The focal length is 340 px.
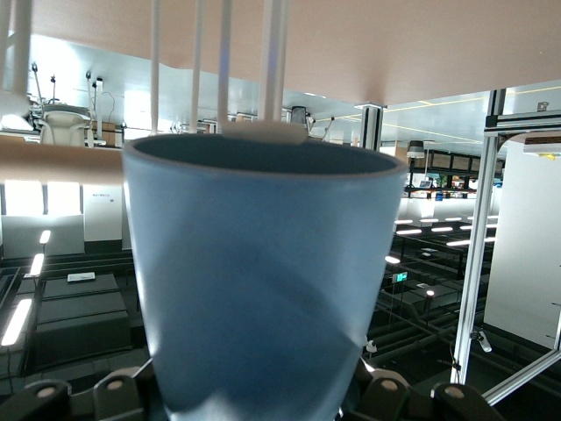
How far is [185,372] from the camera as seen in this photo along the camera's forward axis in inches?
3.85

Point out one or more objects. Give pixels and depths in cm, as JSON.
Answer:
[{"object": "cup", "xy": [264, 281], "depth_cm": 8.3}]

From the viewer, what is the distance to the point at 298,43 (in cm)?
45.6

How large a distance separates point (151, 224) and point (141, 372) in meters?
0.064

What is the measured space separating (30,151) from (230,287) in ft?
0.453

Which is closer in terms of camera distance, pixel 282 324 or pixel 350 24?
pixel 282 324

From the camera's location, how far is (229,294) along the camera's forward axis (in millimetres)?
85

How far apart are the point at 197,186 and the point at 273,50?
5.4cm

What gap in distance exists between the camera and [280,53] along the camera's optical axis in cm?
10.4

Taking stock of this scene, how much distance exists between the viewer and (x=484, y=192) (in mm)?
1186

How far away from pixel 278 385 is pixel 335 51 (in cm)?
48.3

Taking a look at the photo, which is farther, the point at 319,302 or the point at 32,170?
the point at 32,170

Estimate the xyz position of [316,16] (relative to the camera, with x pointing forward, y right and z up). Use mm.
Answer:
(368, 36, 216)

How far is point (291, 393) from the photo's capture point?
0.318 ft

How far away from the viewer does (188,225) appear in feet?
0.264

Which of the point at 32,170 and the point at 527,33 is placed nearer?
the point at 32,170

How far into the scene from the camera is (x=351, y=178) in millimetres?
77

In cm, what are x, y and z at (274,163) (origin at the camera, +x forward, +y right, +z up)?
(13.3, -0.3, 2.0)
